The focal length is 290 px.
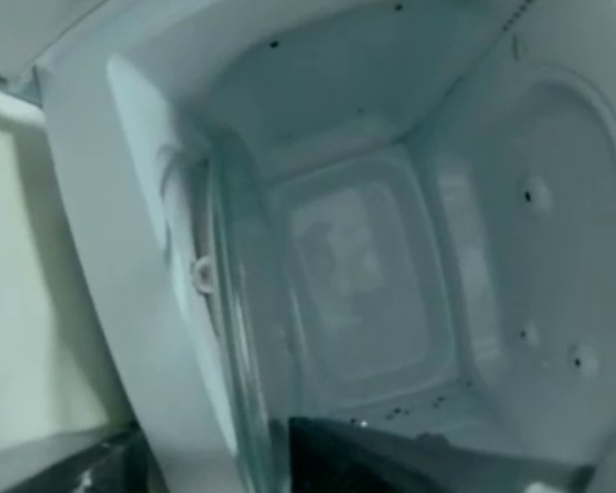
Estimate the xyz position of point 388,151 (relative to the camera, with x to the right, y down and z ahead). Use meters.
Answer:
(0.089, -0.101, 0.316)

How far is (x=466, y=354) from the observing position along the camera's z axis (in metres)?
0.312

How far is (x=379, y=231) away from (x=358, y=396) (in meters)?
0.194

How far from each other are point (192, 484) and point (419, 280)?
310 mm

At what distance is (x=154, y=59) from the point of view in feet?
0.240

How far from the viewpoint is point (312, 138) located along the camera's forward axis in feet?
0.898

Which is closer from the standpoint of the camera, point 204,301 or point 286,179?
point 204,301

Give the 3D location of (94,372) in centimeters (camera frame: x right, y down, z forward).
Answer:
(-7.1, 4.3, 7.2)

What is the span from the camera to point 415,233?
0.329 m

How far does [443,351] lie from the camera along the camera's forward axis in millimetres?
330

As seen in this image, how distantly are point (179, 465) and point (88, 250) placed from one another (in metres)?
0.079

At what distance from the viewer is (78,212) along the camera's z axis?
0.071m

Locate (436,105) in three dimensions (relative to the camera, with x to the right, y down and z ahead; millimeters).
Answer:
(110, -114, 234)

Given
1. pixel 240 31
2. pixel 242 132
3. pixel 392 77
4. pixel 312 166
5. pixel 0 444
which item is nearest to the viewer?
pixel 0 444

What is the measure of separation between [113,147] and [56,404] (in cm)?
8.1

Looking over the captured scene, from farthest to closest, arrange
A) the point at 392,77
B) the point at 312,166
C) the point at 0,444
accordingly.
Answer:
1. the point at 312,166
2. the point at 392,77
3. the point at 0,444

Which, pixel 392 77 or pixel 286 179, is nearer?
pixel 392 77

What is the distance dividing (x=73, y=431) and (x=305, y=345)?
0.280m

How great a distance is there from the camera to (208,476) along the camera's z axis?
7.0 centimetres

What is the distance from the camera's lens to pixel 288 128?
232 millimetres

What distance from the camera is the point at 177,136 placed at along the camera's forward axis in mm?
111

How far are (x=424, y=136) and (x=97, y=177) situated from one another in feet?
0.941

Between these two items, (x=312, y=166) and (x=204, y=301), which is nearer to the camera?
(x=204, y=301)
